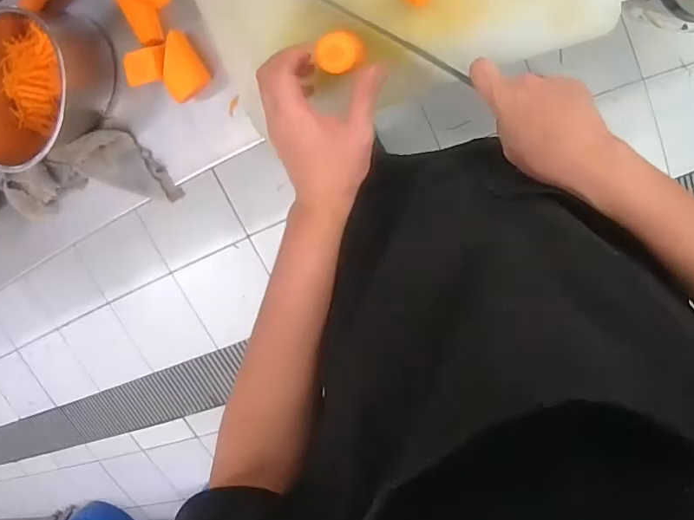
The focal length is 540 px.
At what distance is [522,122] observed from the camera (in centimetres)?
40.4

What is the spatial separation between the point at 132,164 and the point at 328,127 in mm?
278

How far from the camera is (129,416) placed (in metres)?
2.021

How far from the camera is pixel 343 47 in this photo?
44.0 centimetres

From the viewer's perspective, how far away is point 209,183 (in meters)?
1.562

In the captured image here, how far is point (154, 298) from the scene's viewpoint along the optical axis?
67.60 inches

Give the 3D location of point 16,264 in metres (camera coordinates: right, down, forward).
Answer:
(-1.201, 0.005, 1.681)

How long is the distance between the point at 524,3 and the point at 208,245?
1304mm

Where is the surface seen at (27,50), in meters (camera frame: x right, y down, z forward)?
(-0.388, -0.258, 0.530)

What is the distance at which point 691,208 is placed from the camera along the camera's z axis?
334 millimetres

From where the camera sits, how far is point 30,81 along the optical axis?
1.792 ft

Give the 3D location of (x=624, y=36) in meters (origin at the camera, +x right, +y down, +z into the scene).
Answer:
(0.747, -0.613, 1.218)

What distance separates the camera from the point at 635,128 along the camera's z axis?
4.288ft

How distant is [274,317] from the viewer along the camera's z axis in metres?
0.438
